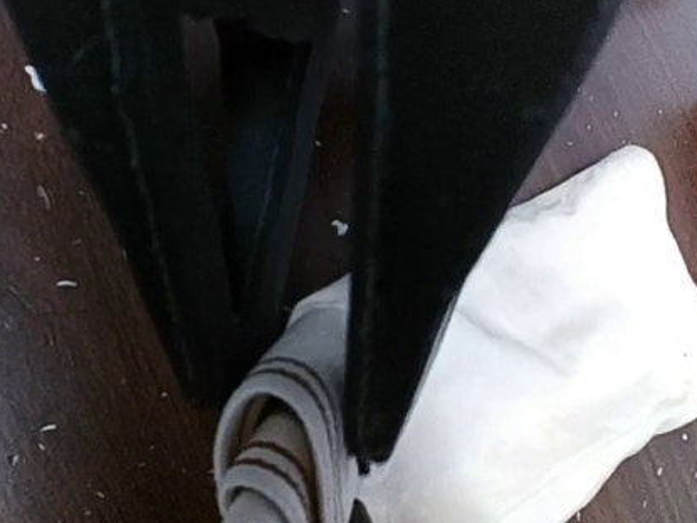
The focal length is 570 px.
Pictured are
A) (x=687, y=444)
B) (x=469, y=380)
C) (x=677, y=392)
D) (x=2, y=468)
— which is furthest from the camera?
(x=687, y=444)

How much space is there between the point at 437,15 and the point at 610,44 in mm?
270

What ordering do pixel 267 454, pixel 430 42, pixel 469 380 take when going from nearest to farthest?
pixel 430 42 < pixel 267 454 < pixel 469 380

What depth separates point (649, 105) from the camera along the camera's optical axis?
0.869 ft

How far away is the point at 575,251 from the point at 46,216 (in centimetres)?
15.7

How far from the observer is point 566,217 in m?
0.184

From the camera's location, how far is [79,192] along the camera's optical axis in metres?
0.120

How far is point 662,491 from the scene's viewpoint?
19.5 centimetres

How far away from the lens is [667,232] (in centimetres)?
21.2

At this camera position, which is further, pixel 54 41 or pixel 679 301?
pixel 679 301

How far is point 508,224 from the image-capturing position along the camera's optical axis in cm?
17.6

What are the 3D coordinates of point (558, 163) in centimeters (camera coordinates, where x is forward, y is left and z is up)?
(20.7, -8.1, 3.6)

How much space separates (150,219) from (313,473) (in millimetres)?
42

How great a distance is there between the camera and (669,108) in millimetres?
278

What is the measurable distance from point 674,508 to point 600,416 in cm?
9.1

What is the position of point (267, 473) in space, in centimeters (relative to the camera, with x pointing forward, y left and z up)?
(7.4, 1.1, -2.9)

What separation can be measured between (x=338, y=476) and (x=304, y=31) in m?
0.077

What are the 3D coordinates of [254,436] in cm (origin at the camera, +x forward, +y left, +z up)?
(7.9, 1.3, -2.5)

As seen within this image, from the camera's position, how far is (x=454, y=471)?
129 mm

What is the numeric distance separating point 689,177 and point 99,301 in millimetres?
286

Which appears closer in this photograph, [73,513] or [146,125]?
[146,125]

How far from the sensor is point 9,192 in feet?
0.366

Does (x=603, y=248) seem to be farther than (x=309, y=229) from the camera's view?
Yes
